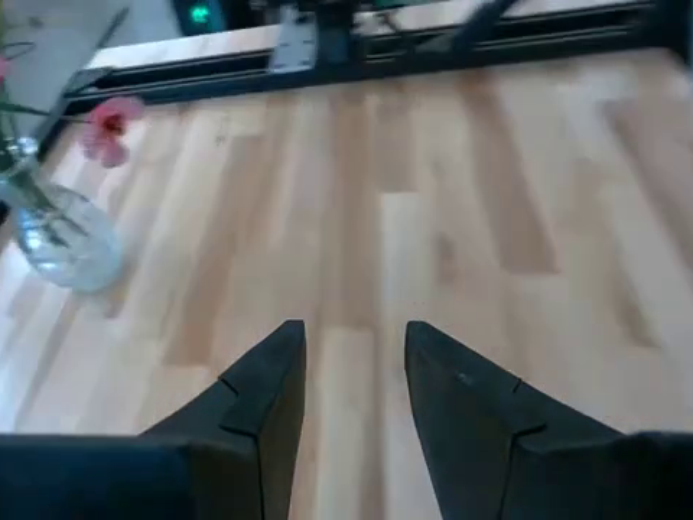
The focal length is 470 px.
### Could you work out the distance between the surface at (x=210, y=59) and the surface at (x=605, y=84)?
About 47.5 cm

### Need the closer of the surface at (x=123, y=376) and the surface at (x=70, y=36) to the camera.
The surface at (x=123, y=376)

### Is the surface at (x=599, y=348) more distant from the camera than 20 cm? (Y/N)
Y

